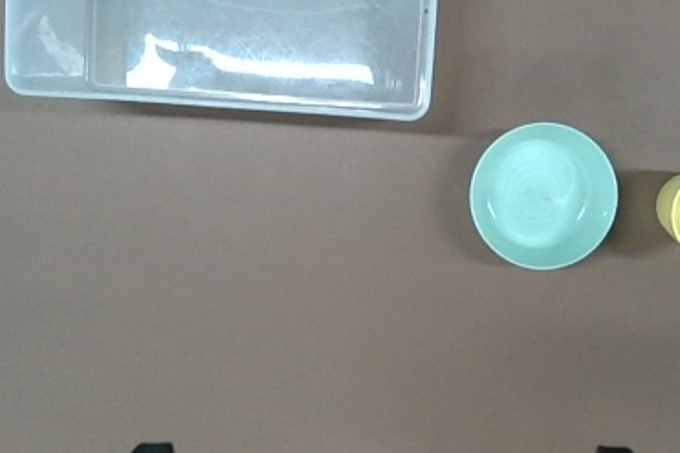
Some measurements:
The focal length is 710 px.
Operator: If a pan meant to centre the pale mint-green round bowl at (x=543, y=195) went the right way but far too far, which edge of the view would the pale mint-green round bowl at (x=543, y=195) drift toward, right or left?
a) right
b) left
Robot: b
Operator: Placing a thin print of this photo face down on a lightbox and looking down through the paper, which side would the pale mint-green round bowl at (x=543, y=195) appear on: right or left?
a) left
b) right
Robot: a
